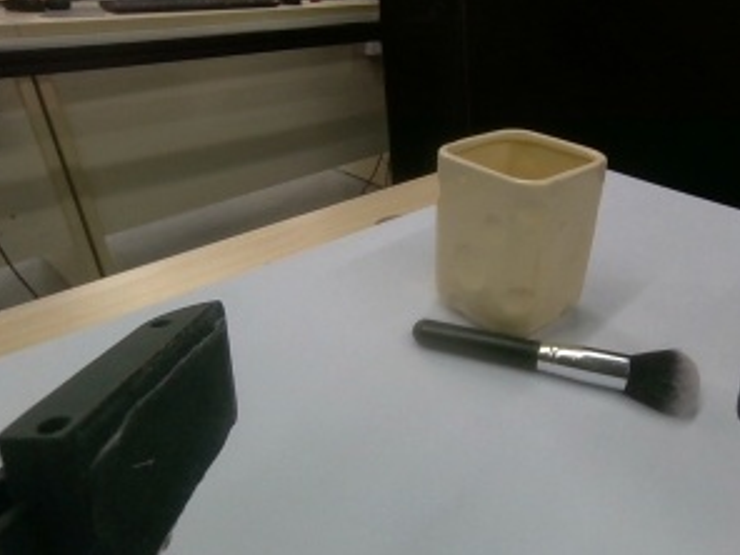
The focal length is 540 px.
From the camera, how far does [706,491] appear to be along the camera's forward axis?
234mm

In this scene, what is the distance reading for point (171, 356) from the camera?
0.077 m

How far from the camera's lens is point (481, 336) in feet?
1.044

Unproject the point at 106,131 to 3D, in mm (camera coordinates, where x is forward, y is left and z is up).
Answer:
(1364, 618, 345)

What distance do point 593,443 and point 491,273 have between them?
110mm

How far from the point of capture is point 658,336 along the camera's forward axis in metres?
0.334

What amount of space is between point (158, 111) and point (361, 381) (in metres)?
1.305

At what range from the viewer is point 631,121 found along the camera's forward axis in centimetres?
86.4

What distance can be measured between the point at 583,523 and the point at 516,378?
95mm

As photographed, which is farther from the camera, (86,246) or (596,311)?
(86,246)

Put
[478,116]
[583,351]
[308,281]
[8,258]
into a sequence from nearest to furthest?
[583,351]
[308,281]
[478,116]
[8,258]

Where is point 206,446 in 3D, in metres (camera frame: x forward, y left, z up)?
(0.083, 0.024, -0.025)

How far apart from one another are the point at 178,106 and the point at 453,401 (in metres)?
1.355

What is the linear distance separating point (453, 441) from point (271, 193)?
4.983 ft

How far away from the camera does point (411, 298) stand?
383mm

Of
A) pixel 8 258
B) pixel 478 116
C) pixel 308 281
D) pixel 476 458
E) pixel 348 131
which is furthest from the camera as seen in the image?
pixel 348 131

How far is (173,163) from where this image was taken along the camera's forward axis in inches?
58.67

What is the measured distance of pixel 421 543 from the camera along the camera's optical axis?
224mm

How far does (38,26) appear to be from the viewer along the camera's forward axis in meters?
1.063

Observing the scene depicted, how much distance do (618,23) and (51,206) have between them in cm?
126.9

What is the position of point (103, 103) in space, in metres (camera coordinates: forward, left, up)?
(1.340, 0.612, 0.403)

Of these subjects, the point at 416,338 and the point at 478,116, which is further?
the point at 478,116
